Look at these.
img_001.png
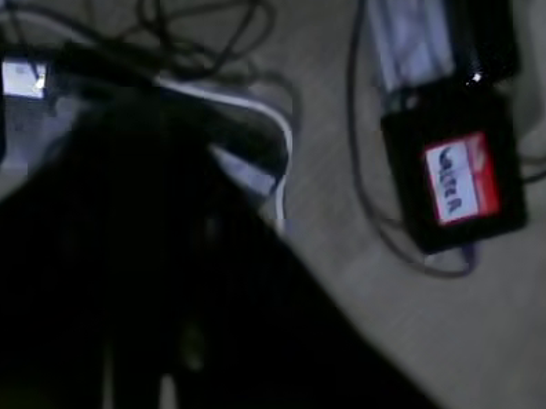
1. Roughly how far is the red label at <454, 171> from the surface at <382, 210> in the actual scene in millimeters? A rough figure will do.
126
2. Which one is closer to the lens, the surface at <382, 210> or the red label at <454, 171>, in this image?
red label at <454, 171>
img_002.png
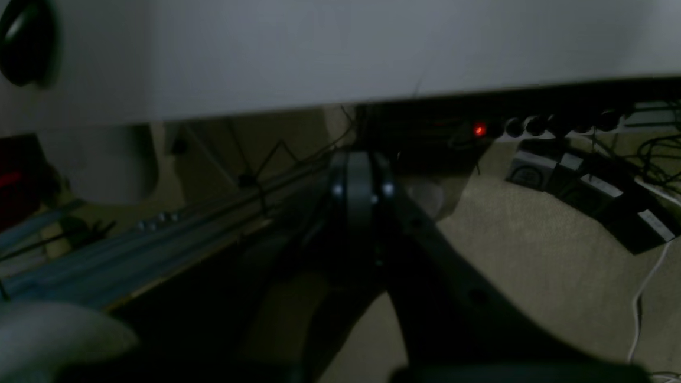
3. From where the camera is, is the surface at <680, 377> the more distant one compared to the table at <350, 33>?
Yes
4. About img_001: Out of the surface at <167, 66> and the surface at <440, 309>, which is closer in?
surface at <167, 66>
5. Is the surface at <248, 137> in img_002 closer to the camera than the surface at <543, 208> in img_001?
No
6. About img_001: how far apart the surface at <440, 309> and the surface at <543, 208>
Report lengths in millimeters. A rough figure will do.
143
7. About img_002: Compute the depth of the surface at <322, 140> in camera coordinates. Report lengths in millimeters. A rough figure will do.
991
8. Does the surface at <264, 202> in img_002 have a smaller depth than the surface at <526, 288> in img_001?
Yes
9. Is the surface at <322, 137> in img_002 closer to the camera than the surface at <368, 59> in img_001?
No
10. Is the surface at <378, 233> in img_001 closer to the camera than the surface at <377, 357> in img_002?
Yes
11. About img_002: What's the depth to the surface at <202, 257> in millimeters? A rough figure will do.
459
